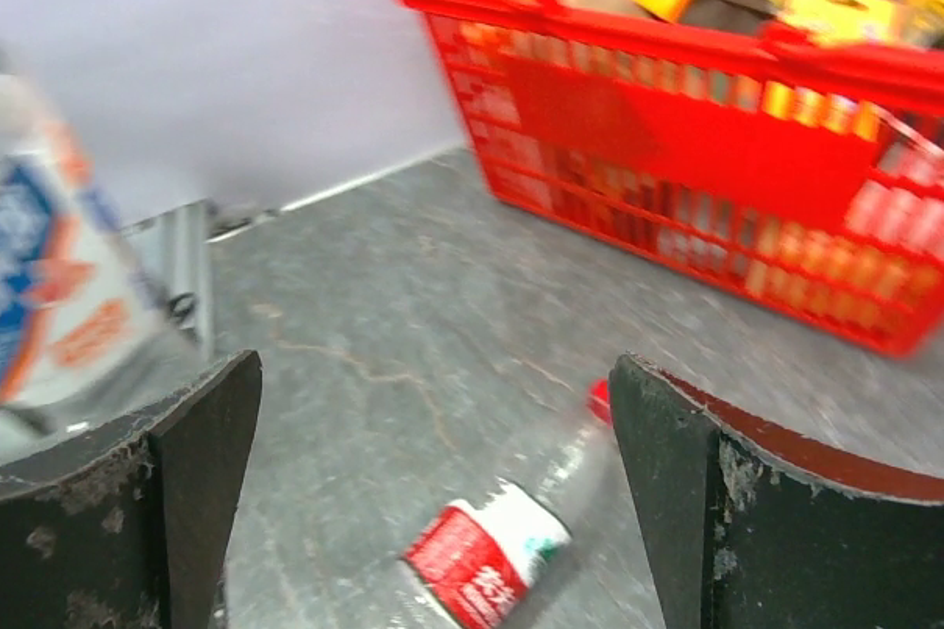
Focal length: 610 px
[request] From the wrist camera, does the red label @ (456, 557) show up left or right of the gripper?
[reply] Looks like right.
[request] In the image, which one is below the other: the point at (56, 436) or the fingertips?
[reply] In the image, the point at (56, 436) is below the fingertips.
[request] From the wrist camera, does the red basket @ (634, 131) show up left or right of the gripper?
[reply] Looks like right.
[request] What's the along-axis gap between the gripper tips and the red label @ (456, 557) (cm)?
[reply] Roughly 2.4 centimeters ahead of the tips.
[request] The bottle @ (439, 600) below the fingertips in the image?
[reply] Yes.
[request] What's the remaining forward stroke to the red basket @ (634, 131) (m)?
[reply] 0.272 meters more.
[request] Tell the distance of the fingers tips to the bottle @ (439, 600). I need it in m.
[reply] My estimate: 0.244 meters.
